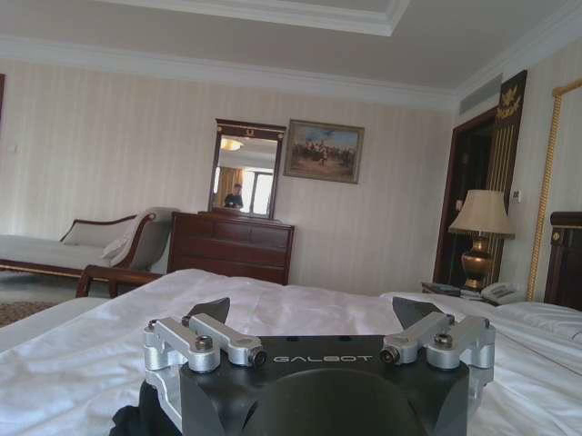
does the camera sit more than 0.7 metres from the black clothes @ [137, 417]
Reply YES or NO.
NO
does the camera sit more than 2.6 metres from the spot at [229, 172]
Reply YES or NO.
YES
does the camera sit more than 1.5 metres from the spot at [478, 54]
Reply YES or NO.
YES
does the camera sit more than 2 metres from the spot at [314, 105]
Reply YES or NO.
YES
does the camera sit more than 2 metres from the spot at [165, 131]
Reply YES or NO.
YES
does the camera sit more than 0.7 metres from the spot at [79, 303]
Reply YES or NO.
YES
